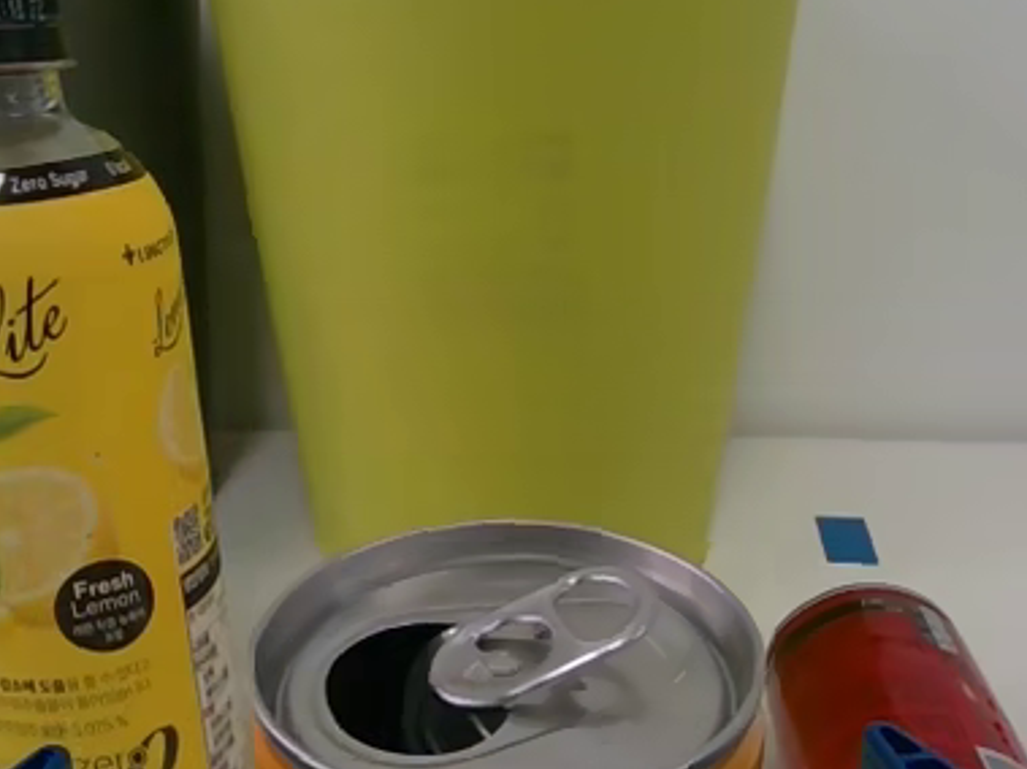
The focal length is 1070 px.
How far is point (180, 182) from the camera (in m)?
0.385
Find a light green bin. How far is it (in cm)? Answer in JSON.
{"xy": [499, 180], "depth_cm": 29.3}
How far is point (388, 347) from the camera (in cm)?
32.6
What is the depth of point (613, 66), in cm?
28.2
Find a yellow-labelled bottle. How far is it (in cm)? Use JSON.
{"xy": [25, 320], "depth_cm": 19.8}
